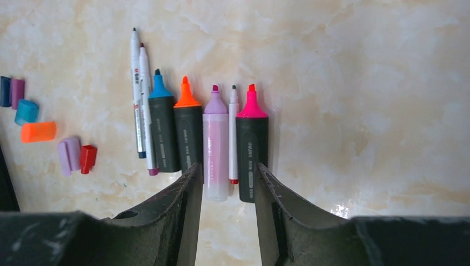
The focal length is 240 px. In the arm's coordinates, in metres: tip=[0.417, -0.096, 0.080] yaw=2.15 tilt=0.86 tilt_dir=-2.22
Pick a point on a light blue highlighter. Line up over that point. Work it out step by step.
Light blue highlighter: at (28, 108)
Going straight down, the gripper lands at: (252, 155)
Gap right in the picture ≈ -0.304 m
Gap up in the picture ≈ 0.043 m
Picture right, in the arm's axes = (cos(yaw), sin(yaw)) = (cos(2.15), sin(2.15)) = (-0.547, 0.837)
Picture up, in the arm's axes = (-sin(yaw), cos(yaw)) = (-0.837, -0.547)
Move = gap right × picture right + gap up × picture up = -0.304 × (-0.547, 0.837) + 0.043 × (-0.837, -0.547) = (0.130, -0.278) m
New position = tip + move = (0.417, -0.096) + (0.130, -0.278) = (0.547, -0.374) m
Distance to move = √(0.130² + (-0.278)²) = 0.307 m
Lined up already (within 0.02 m)? 0.307 ≥ 0.02, so no
